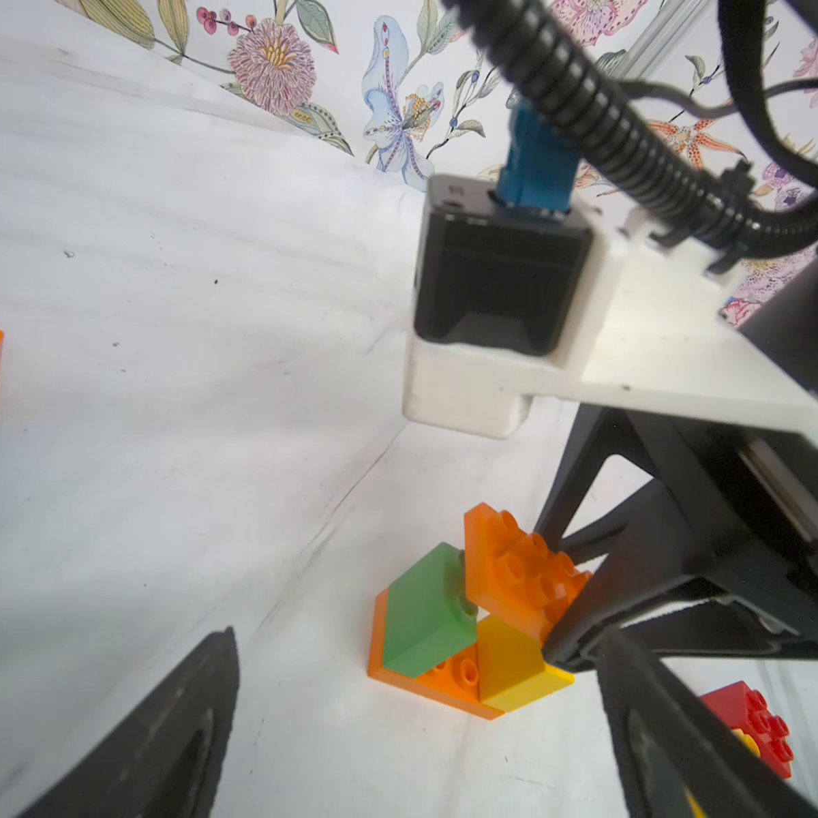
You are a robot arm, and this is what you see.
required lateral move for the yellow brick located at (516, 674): Right.
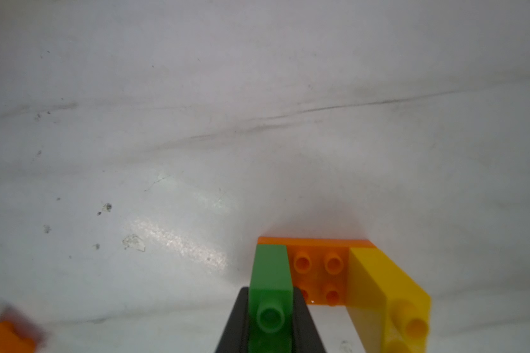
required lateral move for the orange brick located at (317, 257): Right.
